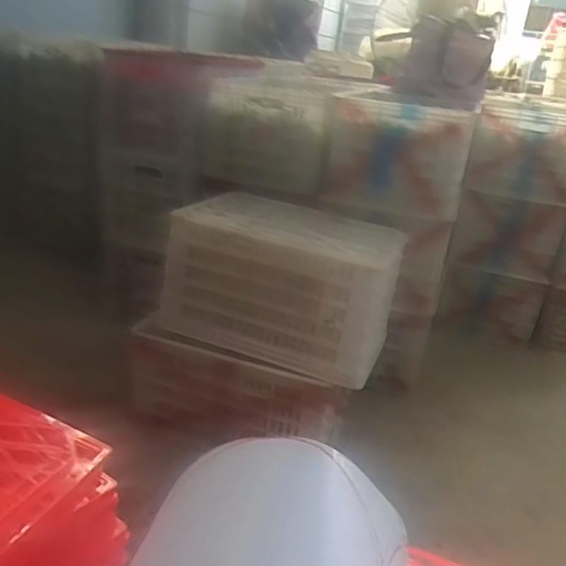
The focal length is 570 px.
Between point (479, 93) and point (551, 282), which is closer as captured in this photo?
point (479, 93)

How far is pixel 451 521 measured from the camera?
1.311 m

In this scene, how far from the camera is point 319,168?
1.953 meters

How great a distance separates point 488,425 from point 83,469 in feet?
5.333

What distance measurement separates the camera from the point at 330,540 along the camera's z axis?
0.299 metres

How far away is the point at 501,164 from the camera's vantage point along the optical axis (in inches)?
88.65

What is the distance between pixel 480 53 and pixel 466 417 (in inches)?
50.23

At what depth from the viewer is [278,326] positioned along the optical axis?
139.9 centimetres

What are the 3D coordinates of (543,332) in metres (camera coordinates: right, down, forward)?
(1.113, 0.213, 2.430)

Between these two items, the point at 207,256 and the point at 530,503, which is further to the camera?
the point at 530,503

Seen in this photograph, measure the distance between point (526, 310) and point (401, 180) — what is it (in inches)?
38.98

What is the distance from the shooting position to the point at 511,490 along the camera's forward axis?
5.501 feet

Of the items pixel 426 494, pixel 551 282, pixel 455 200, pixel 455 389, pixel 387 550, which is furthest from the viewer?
pixel 551 282

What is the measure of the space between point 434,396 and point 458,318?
0.677 metres

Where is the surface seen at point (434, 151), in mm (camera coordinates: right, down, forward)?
(449, -390, 1689)

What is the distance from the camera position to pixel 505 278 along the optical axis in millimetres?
2321

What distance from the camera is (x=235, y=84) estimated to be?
1760mm

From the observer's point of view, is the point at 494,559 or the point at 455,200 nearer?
the point at 494,559

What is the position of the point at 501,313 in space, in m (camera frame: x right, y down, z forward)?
(0.916, 0.129, 2.383)

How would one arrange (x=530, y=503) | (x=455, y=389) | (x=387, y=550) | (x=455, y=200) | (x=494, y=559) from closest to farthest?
(x=387, y=550), (x=494, y=559), (x=530, y=503), (x=455, y=200), (x=455, y=389)

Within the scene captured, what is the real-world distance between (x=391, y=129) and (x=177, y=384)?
1.039 m

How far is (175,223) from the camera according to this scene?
1406mm

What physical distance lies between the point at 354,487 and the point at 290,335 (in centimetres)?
105.9
